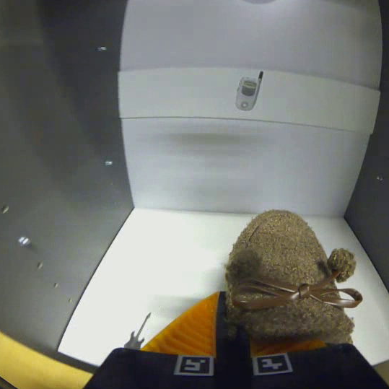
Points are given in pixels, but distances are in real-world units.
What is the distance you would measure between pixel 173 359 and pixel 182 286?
0.168 m

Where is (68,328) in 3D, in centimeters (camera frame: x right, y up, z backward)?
(-13.0, -14.5, -16.8)

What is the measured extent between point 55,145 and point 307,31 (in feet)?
0.986

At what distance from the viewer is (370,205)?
0.802ft

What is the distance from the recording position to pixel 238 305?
10.6 cm

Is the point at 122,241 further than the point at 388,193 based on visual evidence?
Yes

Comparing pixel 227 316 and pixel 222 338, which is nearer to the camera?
pixel 222 338

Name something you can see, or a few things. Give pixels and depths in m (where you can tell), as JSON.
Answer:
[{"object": "thin brown ribbon bow", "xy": [296, 293], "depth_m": 0.101}, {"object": "small metal fitting", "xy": [247, 93], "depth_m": 0.245}, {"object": "white floor panel", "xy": [170, 272], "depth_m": 0.246}, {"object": "small pompom", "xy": [341, 263]}, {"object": "back wall", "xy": [235, 163], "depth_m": 0.299}, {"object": "horizontal white rail", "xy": [199, 95], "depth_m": 0.256}]

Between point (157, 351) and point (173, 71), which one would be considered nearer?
point (157, 351)

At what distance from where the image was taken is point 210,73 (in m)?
0.240

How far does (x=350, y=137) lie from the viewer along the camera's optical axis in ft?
0.812

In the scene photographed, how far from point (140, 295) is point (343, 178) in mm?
309

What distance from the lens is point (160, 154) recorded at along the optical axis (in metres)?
0.309

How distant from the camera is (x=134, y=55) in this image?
0.239 metres

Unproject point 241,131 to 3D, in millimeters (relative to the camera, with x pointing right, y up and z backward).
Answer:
(56, 88, -272)

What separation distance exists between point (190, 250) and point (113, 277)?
0.324 ft

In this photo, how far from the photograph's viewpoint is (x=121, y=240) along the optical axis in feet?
0.965

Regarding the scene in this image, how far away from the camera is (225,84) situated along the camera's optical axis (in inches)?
9.61
